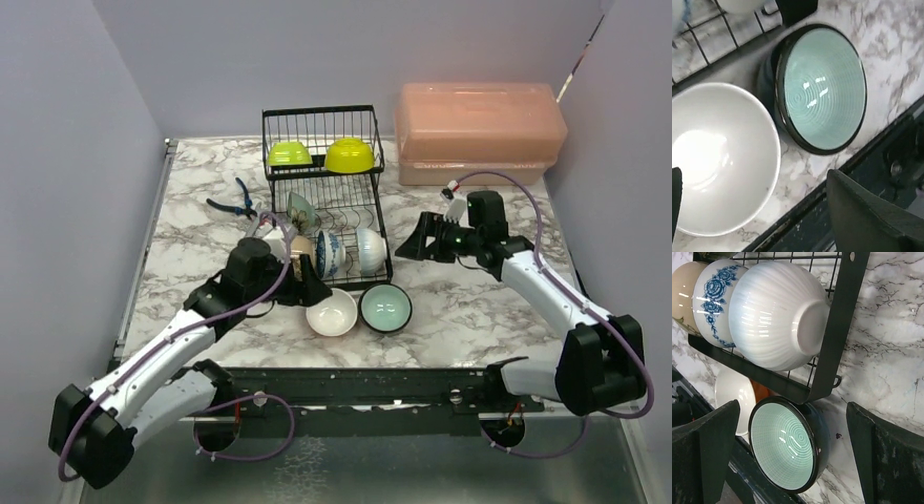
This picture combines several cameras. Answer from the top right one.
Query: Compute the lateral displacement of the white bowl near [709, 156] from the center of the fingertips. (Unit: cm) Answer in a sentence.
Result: I need to move sideways to line up with the white bowl near [709, 156], and the move is 4.8 cm to the left.
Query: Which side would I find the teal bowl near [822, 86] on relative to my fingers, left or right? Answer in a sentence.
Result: To reach the teal bowl near [822, 86], the hand has to go right.
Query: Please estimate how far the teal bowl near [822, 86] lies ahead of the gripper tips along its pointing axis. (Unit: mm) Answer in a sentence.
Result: In the gripper's forward direction, the gap from the tips to the teal bowl near [822, 86] measures 164 mm.
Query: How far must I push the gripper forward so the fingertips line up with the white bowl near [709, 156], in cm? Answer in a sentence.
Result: Looking down the gripper's axis, the fingertips are behind the white bowl near [709, 156] by 9.0 cm.
